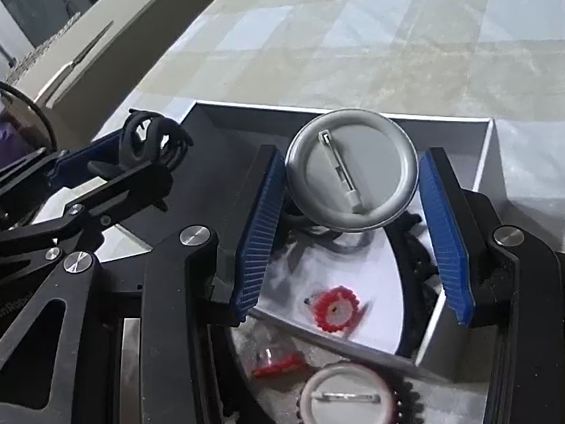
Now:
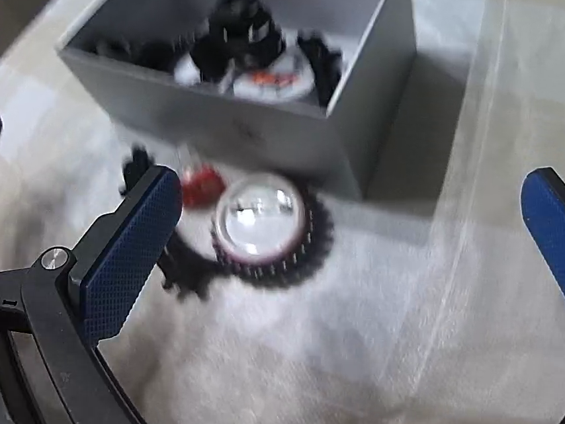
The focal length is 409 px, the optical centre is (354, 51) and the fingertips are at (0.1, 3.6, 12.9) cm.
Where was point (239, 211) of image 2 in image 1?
[325, 401]
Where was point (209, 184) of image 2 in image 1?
[291, 368]
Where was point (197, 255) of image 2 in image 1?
out of view
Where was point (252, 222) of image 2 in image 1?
[338, 412]
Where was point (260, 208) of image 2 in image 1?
[347, 400]
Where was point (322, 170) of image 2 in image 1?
[411, 372]
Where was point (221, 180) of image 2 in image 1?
[304, 361]
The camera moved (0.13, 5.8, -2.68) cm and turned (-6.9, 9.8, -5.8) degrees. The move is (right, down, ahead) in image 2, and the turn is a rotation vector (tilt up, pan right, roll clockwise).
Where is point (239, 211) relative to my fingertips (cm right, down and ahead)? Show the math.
In image 1: (325, 401)
Lens distortion: too large to triangulate
Depth by eye: about 16.3 cm
Right of the camera: about -5.0 cm
Down from the camera: about 7.0 cm
Offset = (right, down, depth) - fingertips = (-5.0, 7.0, 16.3) - (0.1, 3.6, 12.9) = (-5.1, 3.4, 3.4) cm
Between the fingers? no
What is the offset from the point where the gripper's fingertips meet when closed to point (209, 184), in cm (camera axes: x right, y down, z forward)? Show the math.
In image 1: (291, 368)
Lens distortion: too large to triangulate
Depth by eye: about 17.7 cm
Right of the camera: about -6.8 cm
Down from the camera: about 6.3 cm
Offset = (right, down, depth) - fingertips = (-6.8, 6.3, 17.7) - (0.1, 3.6, 12.9) = (-6.9, 2.7, 4.8) cm
Between the fingers? no
